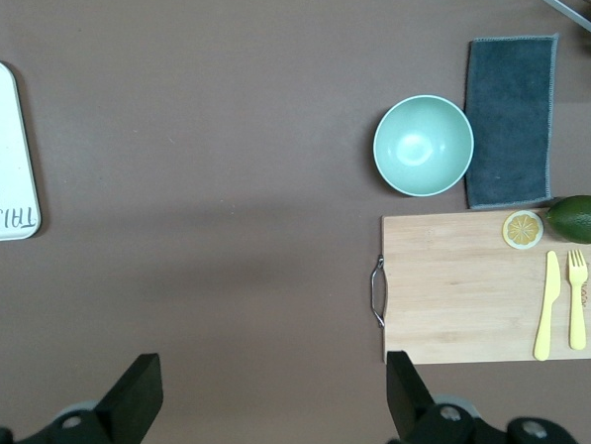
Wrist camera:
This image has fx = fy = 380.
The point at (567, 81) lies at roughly 21 in from the camera.
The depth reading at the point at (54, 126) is 23 in.
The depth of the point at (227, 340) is 24 in.
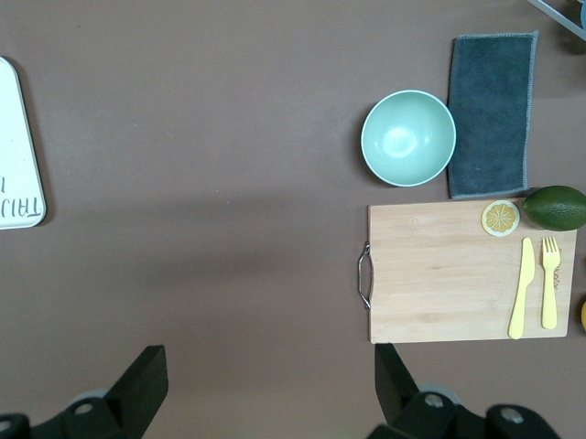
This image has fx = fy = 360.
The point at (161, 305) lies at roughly 24 in from the camera.
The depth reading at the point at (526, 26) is 20 in.
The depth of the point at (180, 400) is 25 in.
